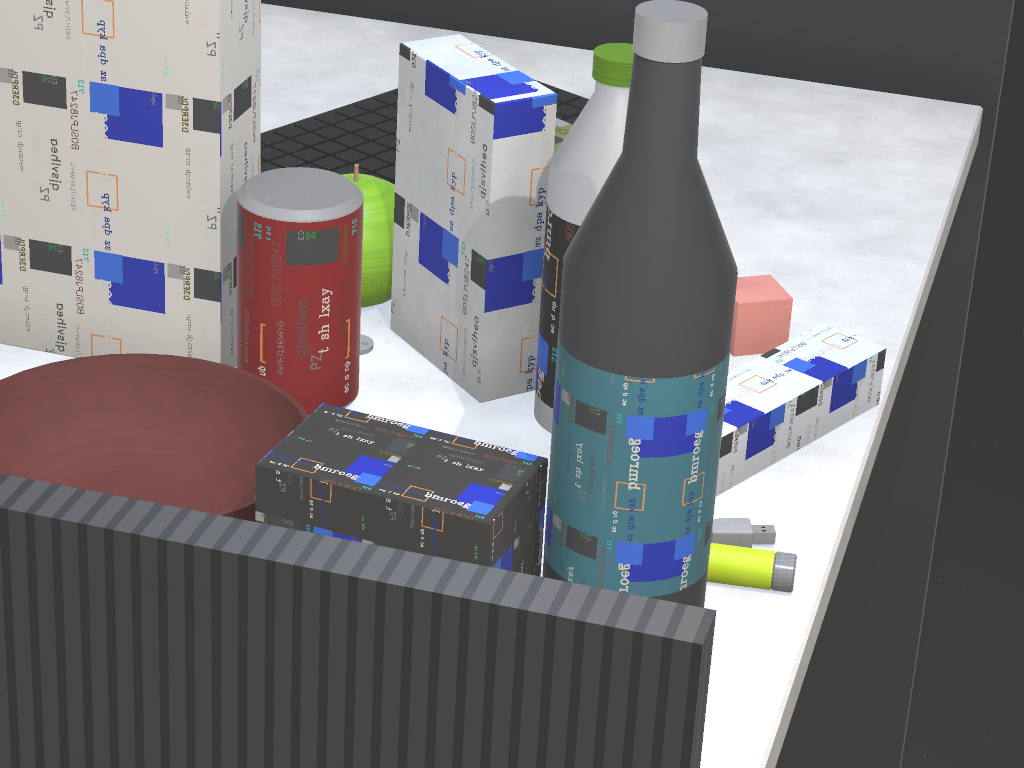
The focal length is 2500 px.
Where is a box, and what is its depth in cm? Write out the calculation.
Pixel: (470, 213)
Edge pixels: (467, 392), (478, 46)
Apparent size = √((478 − 467)² + (392 − 46)²) = 346 px
Actual size ≈ 18.8 cm
Distance from the camera = focal length × actual size / apparent size = 2500 × 18.8 / 346 = 135.8 cm
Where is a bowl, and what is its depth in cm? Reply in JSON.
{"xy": [145, 428], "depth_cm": 128.9}
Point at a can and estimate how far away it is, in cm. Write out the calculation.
Pixel: (301, 283)
Edge pixels: (237, 291), (360, 291)
Apparent size = 360 − 237 = 123 px
Actual size ≈ 6.4 cm
Distance from the camera = focal length × actual size / apparent size = 2500 × 6.4 / 123 = 130.1 cm
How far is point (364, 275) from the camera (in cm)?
142.5
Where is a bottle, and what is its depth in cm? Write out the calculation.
Pixel: (644, 343)
Edge pixels: (561, 291), (733, 308)
Apparent size = √((733 − 561)² + (308 − 291)²) = 173 px
Actual size ≈ 7.4 cm
Distance from the camera = focal length × actual size / apparent size = 2500 × 7.4 / 173 = 106.9 cm
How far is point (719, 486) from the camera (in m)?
1.284
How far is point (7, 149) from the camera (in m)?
1.343
